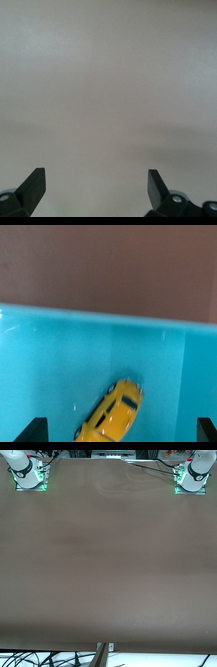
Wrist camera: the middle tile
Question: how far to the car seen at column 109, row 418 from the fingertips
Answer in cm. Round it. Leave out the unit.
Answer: 14

